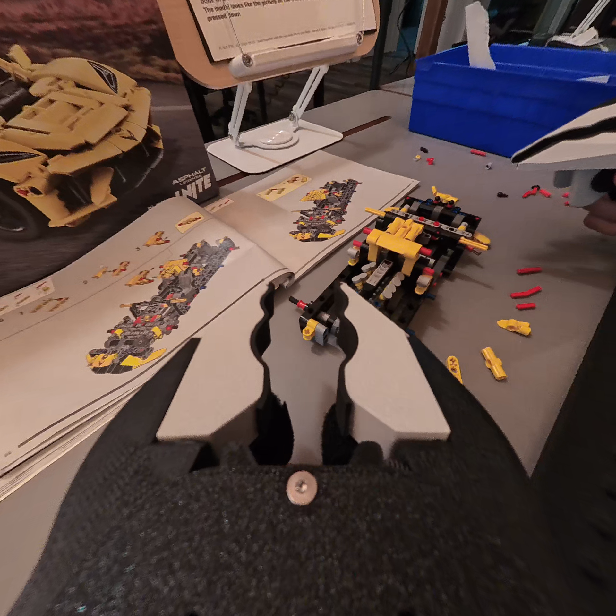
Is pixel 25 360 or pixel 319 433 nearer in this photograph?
pixel 319 433

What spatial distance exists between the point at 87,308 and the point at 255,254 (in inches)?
6.64

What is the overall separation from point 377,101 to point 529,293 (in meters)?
0.628

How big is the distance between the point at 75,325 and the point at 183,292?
0.325 feet

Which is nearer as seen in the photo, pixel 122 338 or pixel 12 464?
pixel 12 464

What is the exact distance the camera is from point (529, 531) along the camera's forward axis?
4.7 centimetres

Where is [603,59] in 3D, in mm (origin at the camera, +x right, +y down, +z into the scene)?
(471, -396, 412)

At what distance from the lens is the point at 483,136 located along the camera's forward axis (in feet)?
1.395

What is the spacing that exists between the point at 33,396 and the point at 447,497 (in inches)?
11.01

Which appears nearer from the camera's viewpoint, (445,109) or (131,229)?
(131,229)

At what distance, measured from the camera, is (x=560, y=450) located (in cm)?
15.5

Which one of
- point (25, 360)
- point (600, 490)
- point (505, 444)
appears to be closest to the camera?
point (505, 444)

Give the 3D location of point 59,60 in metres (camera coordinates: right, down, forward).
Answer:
(-0.207, -0.206, 0.215)

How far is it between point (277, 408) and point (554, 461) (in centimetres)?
17.2

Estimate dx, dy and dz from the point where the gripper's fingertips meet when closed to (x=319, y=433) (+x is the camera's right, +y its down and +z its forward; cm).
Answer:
(0.8, 10.0, 2.4)

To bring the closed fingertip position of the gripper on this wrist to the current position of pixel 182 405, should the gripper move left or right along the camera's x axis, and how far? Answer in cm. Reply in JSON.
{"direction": "left", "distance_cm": 3.4}

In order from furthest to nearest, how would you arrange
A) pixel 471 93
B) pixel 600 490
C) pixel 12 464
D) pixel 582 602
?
1. pixel 471 93
2. pixel 12 464
3. pixel 600 490
4. pixel 582 602

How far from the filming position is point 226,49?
0.299 m

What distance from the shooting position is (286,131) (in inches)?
19.59

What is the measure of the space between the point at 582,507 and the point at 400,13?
20.870 feet

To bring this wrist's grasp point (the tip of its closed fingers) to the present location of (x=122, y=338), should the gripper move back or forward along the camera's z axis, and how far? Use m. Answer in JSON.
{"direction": "forward", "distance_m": 0.073}

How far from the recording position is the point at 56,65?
0.707ft

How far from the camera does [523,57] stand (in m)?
0.472

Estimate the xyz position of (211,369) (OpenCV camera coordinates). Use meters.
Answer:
(-0.030, 0.019, 0.080)

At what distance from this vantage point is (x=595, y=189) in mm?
212

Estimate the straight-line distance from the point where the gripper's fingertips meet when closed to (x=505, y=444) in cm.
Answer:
11.3

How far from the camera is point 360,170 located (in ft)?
1.337
